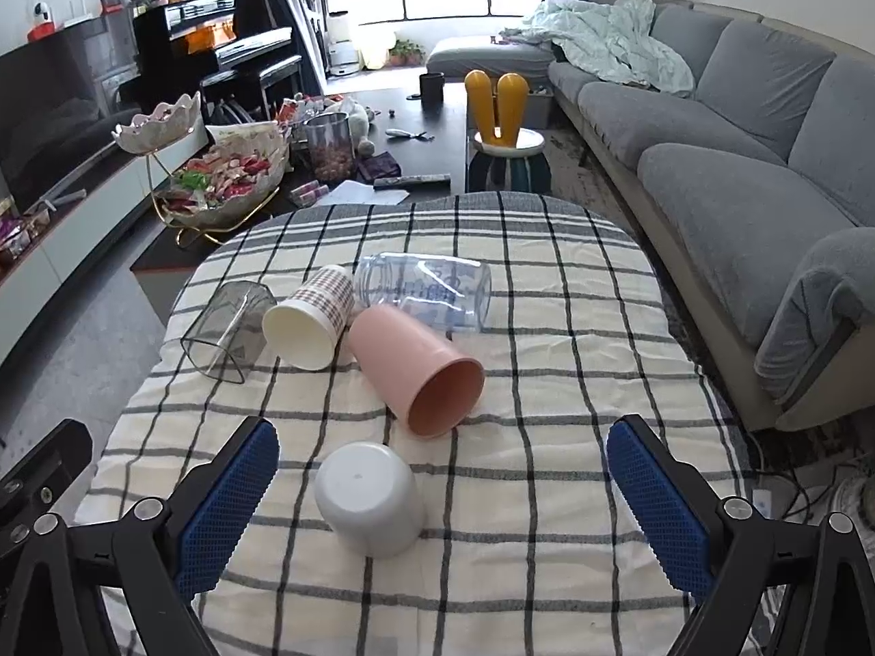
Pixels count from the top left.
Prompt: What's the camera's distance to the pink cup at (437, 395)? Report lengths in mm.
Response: 335 mm.

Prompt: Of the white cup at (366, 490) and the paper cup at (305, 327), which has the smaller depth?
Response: The white cup is nearer.

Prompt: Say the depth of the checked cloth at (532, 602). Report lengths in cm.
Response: It's about 21.6 cm away.

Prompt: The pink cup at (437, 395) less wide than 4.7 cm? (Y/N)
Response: N

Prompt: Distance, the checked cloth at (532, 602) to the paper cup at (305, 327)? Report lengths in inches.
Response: 11.0 in or so.

